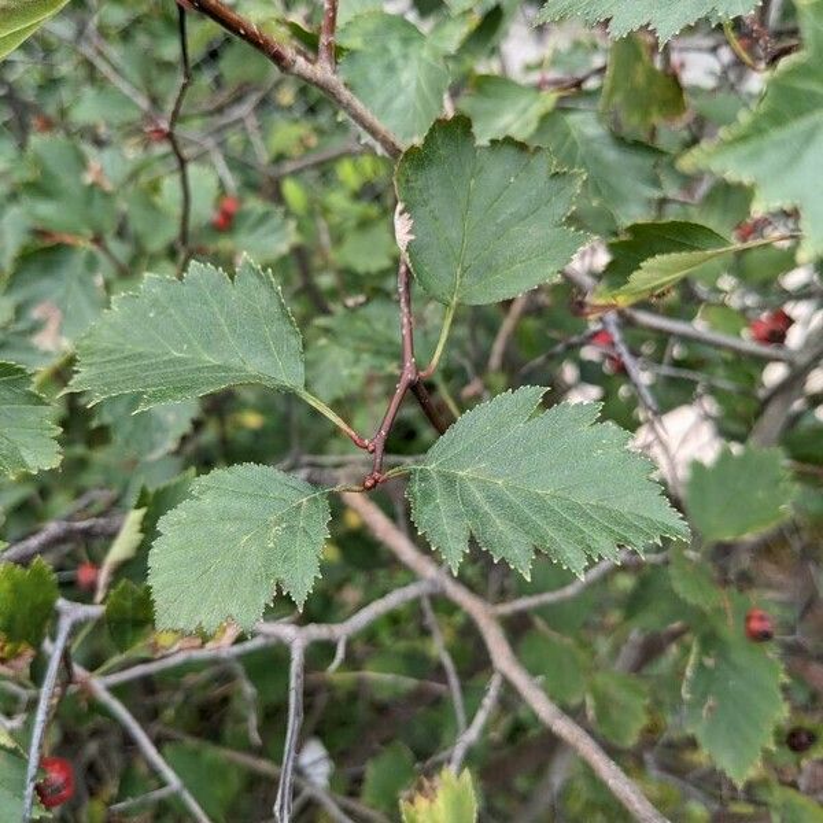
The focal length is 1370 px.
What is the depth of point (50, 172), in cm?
43.8
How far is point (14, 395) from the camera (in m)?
0.298
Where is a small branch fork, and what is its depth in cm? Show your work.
Location: (402, 384)
Opposite edges: (383, 480), (405, 255)
Size in the image = √((405 - 383)² + (480 - 255)²) = 226 px
Real size ≈ 4.8 cm
Depth = focal length · real size / size in the image = 1370 · 4.8 / 226 = 29.1 cm
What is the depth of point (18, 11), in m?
0.263
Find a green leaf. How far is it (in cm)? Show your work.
Location: (538, 487)
Opposite edges: (412, 473), (675, 512)
Size in the image = √((675 - 412)² + (512 - 473)²) = 266 px
Real size ≈ 5.4 cm
Depth = focal length · real size / size in the image = 1370 · 5.4 / 266 = 27.8 cm
